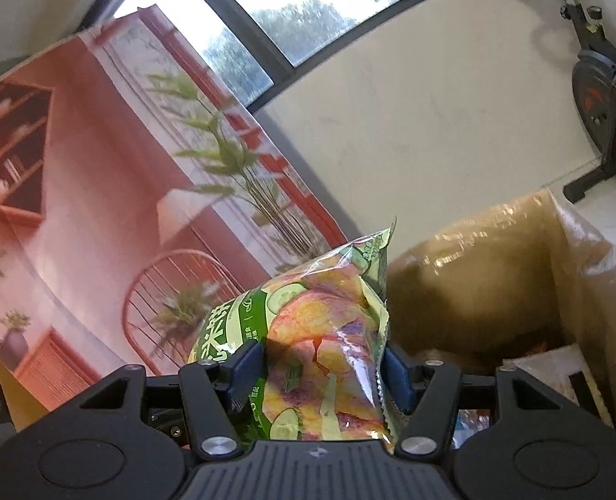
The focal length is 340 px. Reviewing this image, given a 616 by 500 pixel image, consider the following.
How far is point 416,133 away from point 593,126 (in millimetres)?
810

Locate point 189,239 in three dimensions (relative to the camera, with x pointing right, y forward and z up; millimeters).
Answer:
(-385, 1058, 36)

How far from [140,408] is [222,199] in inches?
44.93

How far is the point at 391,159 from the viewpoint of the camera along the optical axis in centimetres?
146.2

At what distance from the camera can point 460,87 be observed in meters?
1.227

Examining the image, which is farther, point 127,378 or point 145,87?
point 145,87

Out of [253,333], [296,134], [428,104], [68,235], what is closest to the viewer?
[253,333]

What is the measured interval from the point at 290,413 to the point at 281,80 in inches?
65.21

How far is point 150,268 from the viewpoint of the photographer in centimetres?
96.3

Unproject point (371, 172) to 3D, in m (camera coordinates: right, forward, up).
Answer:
(0.289, 1.511, 0.357)

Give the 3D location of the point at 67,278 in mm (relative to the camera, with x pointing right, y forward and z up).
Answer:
(-693, 799, -73)

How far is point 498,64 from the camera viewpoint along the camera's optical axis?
1.125 m

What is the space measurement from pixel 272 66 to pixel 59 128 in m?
1.031

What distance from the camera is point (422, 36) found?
3.782ft

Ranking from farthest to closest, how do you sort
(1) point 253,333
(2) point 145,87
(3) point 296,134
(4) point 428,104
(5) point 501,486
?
(3) point 296,134 → (4) point 428,104 → (2) point 145,87 → (1) point 253,333 → (5) point 501,486

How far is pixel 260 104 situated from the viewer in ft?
4.904

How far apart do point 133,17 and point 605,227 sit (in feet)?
6.632

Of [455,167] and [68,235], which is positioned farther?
[455,167]

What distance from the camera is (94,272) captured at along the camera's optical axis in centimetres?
85.4

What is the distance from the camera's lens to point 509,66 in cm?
111.3

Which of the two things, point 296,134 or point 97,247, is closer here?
point 97,247

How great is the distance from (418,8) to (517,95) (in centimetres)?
56.5

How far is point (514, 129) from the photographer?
1.252 meters
